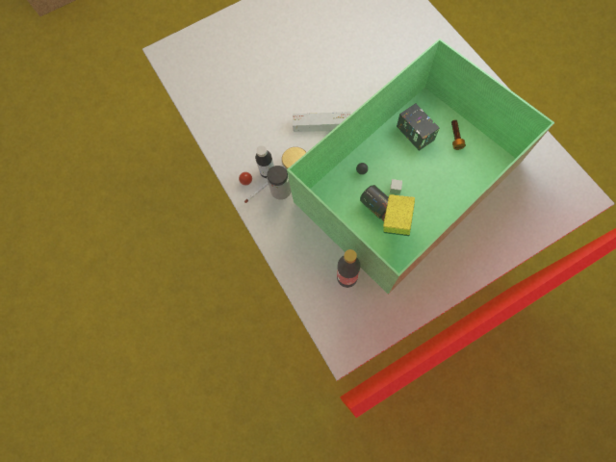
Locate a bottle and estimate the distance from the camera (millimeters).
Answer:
[264,160], 1325 millimeters

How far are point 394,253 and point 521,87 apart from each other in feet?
5.89

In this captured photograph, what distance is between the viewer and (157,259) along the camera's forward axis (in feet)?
7.62

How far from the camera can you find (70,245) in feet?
7.78

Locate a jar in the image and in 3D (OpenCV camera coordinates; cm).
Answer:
[375,201], at (19.7, -8.5, 131.0)

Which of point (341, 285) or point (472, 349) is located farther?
point (472, 349)

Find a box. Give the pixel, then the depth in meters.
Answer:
(318, 121), 1.440 meters

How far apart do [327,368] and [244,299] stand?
1.704ft

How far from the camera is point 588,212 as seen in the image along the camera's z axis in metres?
1.34

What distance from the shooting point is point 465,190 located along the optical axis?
54.17 inches

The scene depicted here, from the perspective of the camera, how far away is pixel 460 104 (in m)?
1.43

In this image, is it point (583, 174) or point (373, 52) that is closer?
point (583, 174)

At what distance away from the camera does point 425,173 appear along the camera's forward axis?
4.594 ft

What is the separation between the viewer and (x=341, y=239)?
1.26 metres

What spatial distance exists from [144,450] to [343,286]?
4.552 feet

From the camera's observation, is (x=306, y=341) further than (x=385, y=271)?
Yes

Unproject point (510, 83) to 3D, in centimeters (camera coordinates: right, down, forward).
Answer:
(115.6, -84.3, 256.8)

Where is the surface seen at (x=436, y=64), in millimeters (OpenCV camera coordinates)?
(395, -510, 1383)

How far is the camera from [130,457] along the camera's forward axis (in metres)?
2.02

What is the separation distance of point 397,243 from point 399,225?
12.5 centimetres
